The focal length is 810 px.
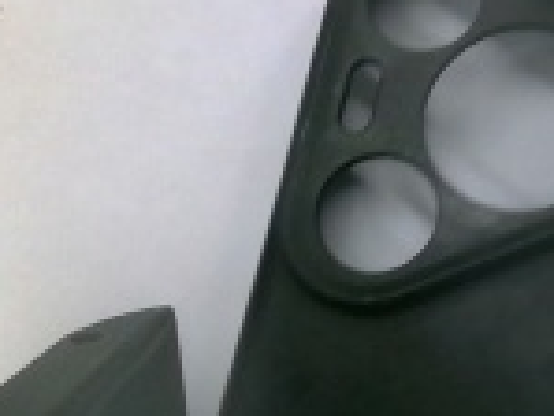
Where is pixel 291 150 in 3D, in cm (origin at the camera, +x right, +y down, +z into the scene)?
(0.3, -0.9, 12.9)

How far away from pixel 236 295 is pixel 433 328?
1.46 inches

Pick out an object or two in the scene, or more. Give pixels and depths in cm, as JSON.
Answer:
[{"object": "black phone case", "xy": [522, 384], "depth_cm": 10.4}]

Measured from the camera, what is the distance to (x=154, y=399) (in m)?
0.092

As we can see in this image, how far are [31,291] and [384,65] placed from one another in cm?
7.0

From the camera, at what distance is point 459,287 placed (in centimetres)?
11.1

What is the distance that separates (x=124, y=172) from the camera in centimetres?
15.0

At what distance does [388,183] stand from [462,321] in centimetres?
3.1

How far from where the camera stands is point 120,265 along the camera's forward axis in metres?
0.144

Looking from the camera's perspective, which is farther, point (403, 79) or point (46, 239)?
point (46, 239)

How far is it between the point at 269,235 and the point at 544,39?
5.6 centimetres

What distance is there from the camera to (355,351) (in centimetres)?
11.3

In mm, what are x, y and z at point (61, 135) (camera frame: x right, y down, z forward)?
(-36, -12, 156)

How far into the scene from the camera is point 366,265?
0.129m

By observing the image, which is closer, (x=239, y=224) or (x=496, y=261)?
(x=496, y=261)

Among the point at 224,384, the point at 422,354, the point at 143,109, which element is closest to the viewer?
the point at 422,354

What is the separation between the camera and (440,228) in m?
0.114

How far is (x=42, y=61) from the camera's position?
0.533 feet
